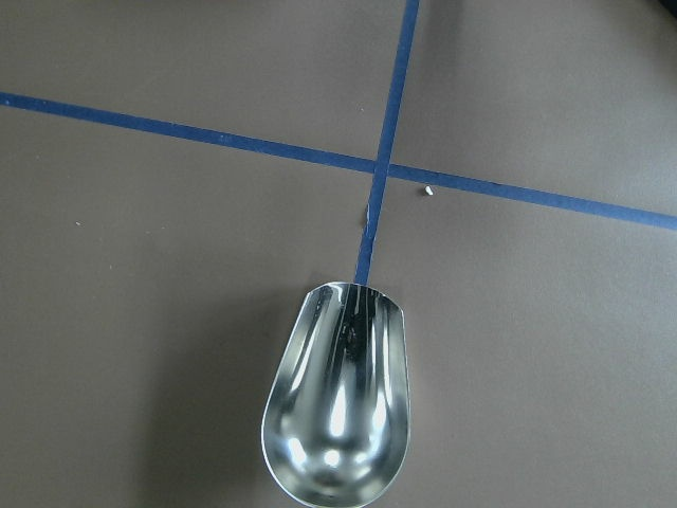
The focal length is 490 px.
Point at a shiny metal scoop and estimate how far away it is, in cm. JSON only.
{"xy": [334, 429], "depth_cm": 33.7}
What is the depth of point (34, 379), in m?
0.36
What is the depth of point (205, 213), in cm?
36.6
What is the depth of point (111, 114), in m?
0.37
